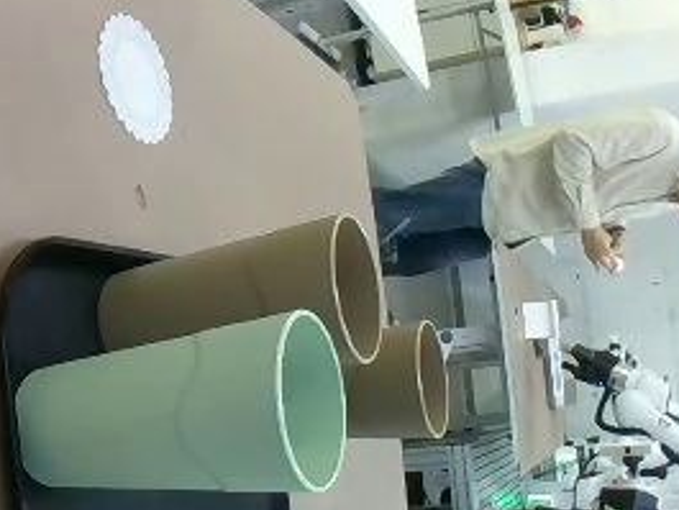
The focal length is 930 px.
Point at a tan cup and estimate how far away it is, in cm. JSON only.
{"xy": [313, 267], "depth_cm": 48.6}
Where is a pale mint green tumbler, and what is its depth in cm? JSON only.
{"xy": [234, 408], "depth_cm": 40.8}
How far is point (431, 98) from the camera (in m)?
4.027
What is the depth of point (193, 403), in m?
0.419
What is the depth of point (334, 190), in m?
1.006
